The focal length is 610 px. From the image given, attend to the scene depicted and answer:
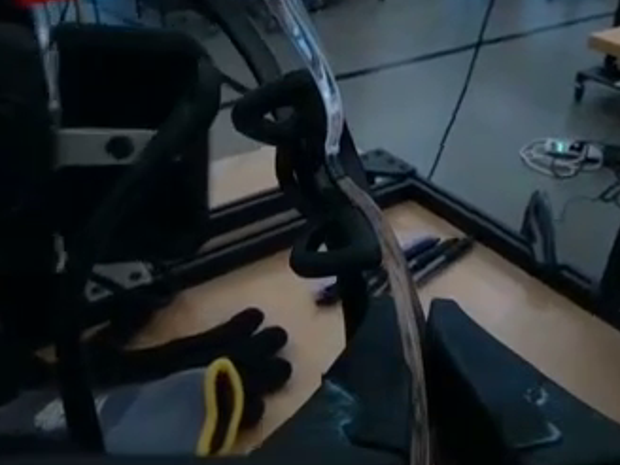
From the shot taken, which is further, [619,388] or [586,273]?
[586,273]

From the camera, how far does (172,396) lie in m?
0.388

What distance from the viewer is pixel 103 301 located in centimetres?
47.2

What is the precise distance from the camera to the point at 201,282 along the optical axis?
52.4cm

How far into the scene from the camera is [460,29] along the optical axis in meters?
3.704

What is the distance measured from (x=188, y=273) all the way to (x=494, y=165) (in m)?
2.008

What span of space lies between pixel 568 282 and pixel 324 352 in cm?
21.2

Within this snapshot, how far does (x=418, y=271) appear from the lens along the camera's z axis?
52.7 cm

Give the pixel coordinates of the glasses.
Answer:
(352, 278)

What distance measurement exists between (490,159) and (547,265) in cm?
195.7

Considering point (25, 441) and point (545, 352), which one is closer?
point (25, 441)

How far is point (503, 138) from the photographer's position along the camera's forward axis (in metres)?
2.510

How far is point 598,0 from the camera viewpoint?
4.155 metres

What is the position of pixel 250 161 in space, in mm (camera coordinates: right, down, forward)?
(-65, -79, 693)

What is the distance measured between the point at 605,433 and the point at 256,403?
1.193 feet

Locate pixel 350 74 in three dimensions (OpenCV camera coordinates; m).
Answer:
(0.211, -0.799, 3.092)

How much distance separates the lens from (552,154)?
7.854 ft

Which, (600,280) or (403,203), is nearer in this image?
(600,280)
